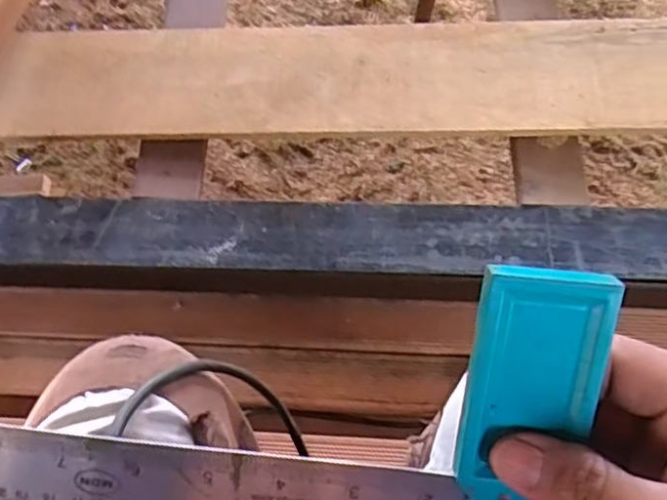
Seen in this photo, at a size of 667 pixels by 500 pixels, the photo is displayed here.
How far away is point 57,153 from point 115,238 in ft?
4.383

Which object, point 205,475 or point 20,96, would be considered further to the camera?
point 20,96

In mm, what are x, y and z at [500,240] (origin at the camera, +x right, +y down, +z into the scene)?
(210, -12, 839)

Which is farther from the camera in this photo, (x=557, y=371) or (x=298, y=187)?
(x=298, y=187)

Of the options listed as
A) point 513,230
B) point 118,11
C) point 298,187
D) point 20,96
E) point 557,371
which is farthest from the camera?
point 118,11

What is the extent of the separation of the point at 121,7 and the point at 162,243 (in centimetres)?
181.3

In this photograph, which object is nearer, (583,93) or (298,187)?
(583,93)

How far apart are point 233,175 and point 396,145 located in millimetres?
495

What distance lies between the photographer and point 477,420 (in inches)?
8.52

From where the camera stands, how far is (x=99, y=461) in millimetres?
231

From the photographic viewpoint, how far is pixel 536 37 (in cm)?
97.4

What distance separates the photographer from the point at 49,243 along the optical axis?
85.5 centimetres

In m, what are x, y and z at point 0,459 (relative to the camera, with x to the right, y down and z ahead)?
(-0.117, 0.073, 0.233)

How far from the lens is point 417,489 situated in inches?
9.02

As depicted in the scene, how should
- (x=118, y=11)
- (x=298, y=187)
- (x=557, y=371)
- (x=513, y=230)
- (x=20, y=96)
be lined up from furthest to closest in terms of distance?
1. (x=118, y=11)
2. (x=298, y=187)
3. (x=20, y=96)
4. (x=513, y=230)
5. (x=557, y=371)

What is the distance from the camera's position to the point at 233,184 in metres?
1.985

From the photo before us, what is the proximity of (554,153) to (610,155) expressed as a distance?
4.118 ft

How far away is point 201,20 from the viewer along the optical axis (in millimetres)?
1081

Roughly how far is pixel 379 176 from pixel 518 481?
1.795m

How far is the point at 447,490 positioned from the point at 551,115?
770mm

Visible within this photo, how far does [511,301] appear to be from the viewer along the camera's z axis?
0.669 feet

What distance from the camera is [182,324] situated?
0.861 meters

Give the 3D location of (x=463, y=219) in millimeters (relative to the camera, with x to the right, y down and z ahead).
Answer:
(165, -39, 848)
